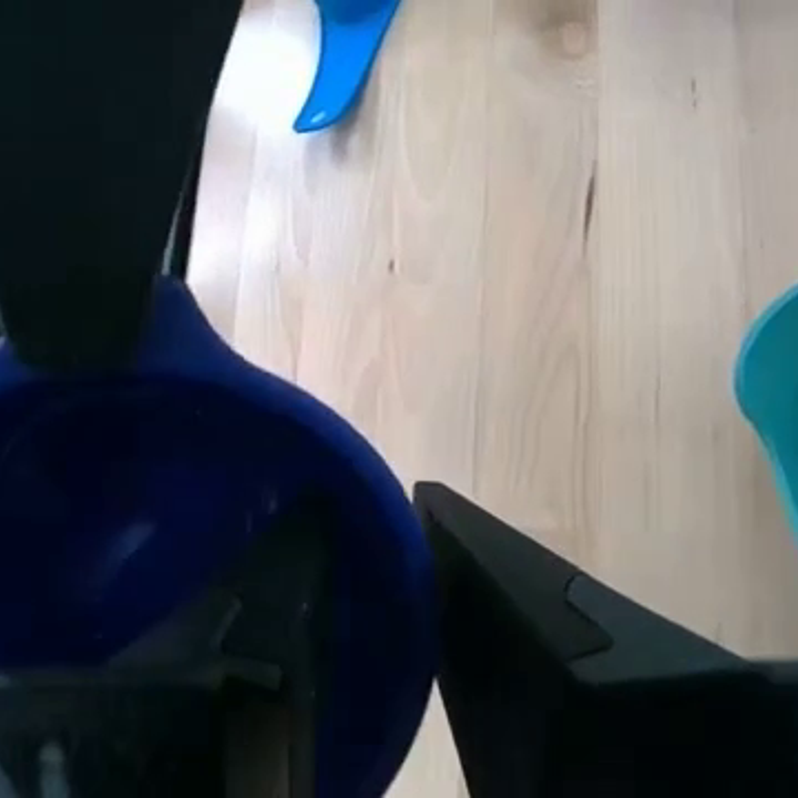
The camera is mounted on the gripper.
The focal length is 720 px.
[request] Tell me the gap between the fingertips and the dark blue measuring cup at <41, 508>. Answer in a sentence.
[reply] Measured at the fingertips, my distance to the dark blue measuring cup at <41, 508> is 5.5 centimeters.
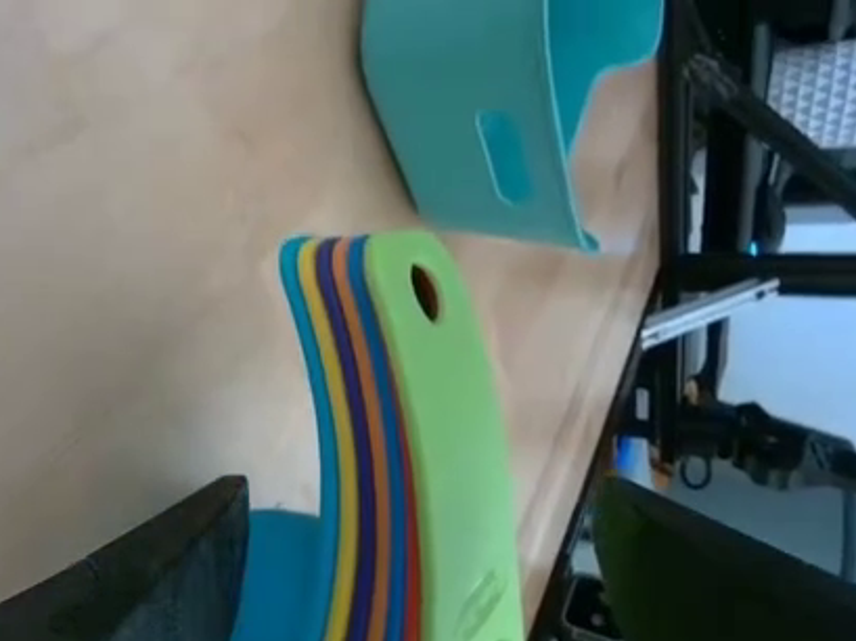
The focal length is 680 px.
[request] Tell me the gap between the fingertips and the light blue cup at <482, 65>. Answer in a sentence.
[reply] Measured at the fingertips, my distance to the light blue cup at <482, 65> is 12.3 centimeters.
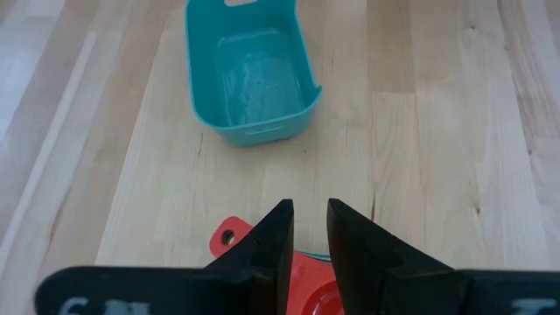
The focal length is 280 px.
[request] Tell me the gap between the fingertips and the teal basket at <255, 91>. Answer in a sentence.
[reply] Measured at the fingertips, my distance to the teal basket at <255, 91> is 20.8 centimeters.
